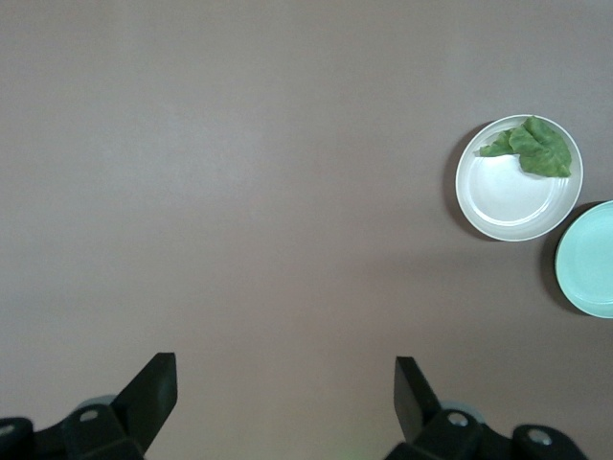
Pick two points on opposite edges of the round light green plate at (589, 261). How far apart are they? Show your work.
Physical size: about 16.5 cm
Edges: (583, 213), (583, 311)
Size in the image = 311 - 213 = 98 px
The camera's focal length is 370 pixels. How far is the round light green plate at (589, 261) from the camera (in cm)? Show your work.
Depth = focal length * physical size / size in the image = 370 * 16.5 / 98 = 62.3 cm
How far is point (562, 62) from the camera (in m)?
0.57
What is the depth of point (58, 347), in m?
0.67
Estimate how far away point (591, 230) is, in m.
0.60
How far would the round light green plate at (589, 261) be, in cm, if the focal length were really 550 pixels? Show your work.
Depth = focal length * physical size / size in the image = 550 * 16.5 / 98 = 92.6 cm
